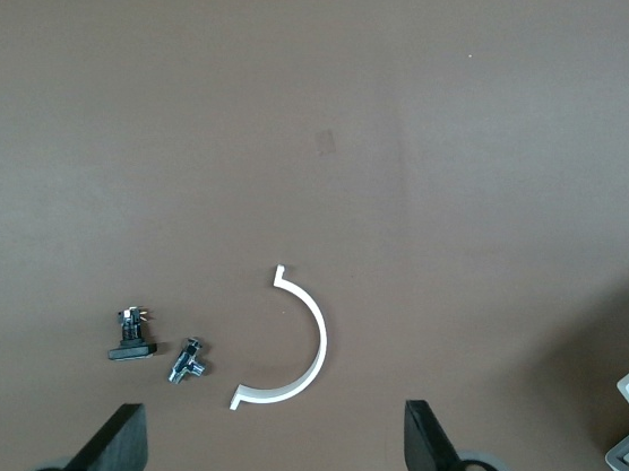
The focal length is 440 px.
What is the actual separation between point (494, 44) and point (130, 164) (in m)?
0.487

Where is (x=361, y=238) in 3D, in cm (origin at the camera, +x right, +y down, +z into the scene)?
(6.0, 0.5, 56.8)

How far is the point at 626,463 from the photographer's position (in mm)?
575

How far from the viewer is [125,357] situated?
0.540m

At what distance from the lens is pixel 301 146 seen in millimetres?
560

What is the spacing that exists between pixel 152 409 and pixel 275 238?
278mm

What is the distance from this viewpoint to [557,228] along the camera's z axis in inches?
22.78

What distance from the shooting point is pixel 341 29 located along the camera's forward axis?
21.87 inches

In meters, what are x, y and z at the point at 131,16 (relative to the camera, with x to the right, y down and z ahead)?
(-0.227, -0.273, 0.543)

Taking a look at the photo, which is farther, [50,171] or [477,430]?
[477,430]

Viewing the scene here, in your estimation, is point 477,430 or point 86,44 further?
point 477,430

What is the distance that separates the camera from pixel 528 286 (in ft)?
1.904

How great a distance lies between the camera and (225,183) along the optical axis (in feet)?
1.829

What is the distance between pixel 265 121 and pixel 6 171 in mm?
334

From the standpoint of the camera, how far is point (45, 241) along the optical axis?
0.551 meters

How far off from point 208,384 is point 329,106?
0.392m

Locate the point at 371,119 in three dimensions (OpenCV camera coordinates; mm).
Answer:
(72, -148, 562)

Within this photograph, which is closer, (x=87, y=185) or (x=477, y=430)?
(x=87, y=185)

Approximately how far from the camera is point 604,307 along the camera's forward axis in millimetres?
586

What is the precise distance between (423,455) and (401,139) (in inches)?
19.12

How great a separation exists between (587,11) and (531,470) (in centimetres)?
60.9
